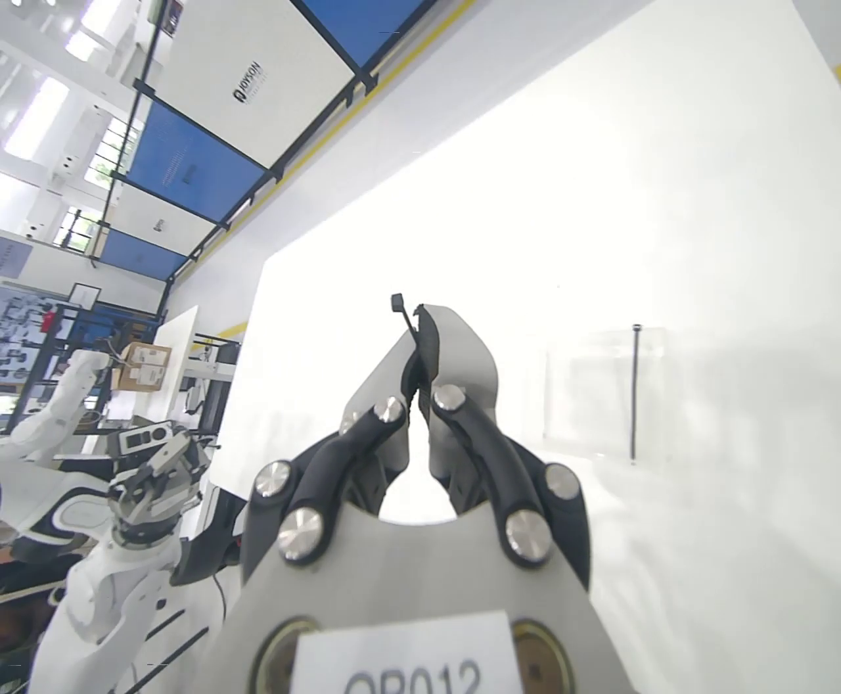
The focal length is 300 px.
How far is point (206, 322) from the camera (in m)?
3.10
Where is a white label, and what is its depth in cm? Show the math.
Pixel: (401, 656)
Endpoints: (295, 652), (514, 652)
Apparent size = 514 - 295 = 219 px
True size: about 3.3 cm
Distance from the camera = focal length * true size / apparent size = 300 * 3.3 / 219 = 4.5 cm
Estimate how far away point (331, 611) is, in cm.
4.9
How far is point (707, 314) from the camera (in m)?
0.22
